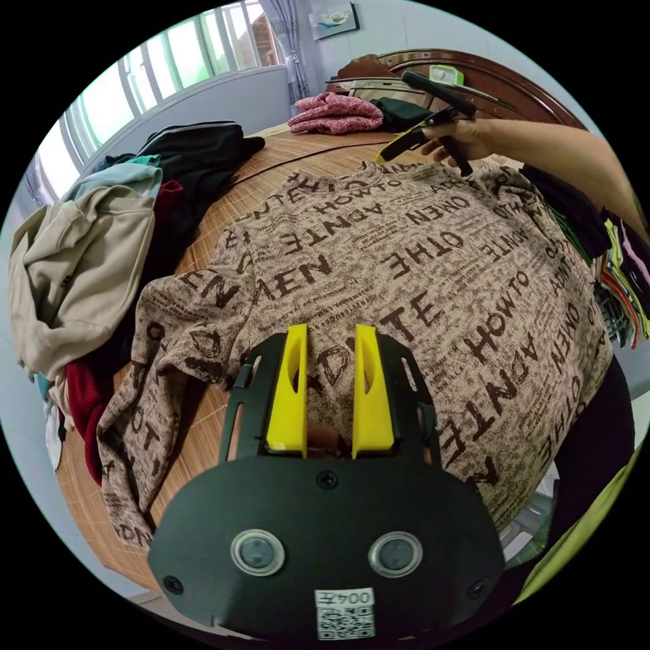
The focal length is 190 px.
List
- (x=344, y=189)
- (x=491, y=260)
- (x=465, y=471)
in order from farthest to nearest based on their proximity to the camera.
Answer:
(x=344, y=189) > (x=491, y=260) > (x=465, y=471)

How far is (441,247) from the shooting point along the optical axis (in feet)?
0.82

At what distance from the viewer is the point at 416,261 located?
9.60 inches

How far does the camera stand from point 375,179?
0.34 m

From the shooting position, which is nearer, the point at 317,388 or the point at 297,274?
the point at 317,388

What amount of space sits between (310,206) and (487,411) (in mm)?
424

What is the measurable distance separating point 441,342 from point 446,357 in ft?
0.06

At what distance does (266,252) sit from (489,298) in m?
0.33

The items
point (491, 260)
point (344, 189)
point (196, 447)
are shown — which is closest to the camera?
point (196, 447)

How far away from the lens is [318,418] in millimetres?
180

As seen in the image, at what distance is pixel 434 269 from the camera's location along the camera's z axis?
23.5cm

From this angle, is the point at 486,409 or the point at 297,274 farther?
the point at 297,274

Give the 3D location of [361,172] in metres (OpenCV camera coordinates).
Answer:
(0.076, -0.366, 0.346)

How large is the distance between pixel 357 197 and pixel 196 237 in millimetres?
373

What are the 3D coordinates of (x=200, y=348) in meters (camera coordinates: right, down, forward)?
(-0.125, 0.016, 0.162)

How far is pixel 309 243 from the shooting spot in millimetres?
277

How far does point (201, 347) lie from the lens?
16.3cm

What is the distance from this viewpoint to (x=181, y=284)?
0.668 feet

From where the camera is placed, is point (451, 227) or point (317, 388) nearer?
point (317, 388)

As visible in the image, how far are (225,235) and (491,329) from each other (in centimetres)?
44.2

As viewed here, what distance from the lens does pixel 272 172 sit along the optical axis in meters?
0.45

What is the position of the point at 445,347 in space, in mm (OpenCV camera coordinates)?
(133, 18, 192)

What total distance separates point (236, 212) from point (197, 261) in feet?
0.51
